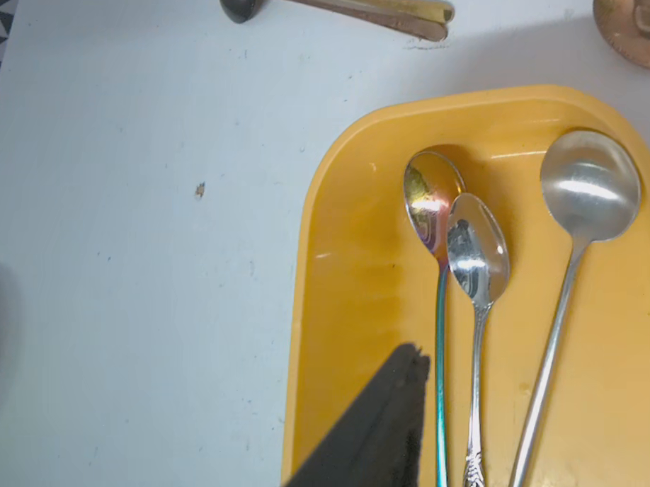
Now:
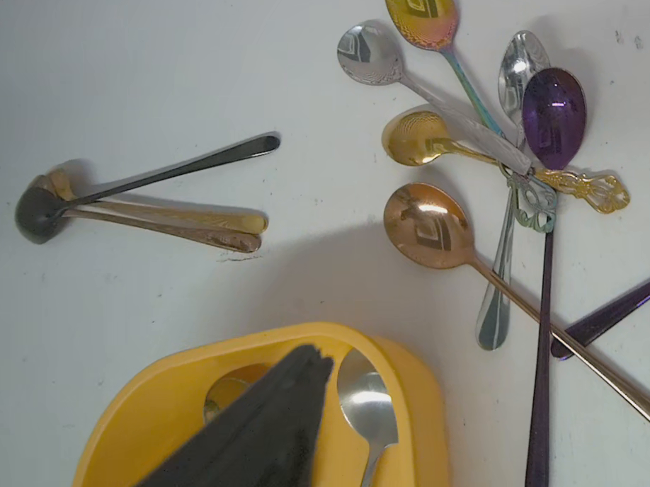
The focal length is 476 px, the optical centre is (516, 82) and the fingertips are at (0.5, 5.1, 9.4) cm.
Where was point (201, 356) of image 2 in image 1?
[416, 111]
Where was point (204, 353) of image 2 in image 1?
[419, 108]
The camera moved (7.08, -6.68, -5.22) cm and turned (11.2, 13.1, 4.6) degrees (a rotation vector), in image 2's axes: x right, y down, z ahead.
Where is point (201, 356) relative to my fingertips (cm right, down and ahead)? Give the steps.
Same point in image 1: (416, 111)
Lens distortion: small, but non-square pixels can throw off triangulation
Estimated depth ≈ 22.1 cm
Right of the camera ≈ -14.8 cm
Down from the camera ≈ 11.9 cm
Offset = (right, down, depth) - fingertips = (-14.8, 11.9, 22.1) - (0.5, 5.1, 9.4) = (-15.3, 6.8, 12.7) cm
Between the fingers? no
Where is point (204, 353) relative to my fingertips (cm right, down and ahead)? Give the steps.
Same point in image 1: (419, 108)
Lens distortion: small, but non-square pixels can throw off triangulation
Estimated depth ≈ 22.0 cm
Right of the camera ≈ -14.6 cm
Down from the camera ≈ 11.7 cm
Offset = (right, down, depth) - fingertips = (-14.6, 11.7, 22.0) - (0.5, 5.1, 9.4) = (-15.1, 6.6, 12.6) cm
Between the fingers? no
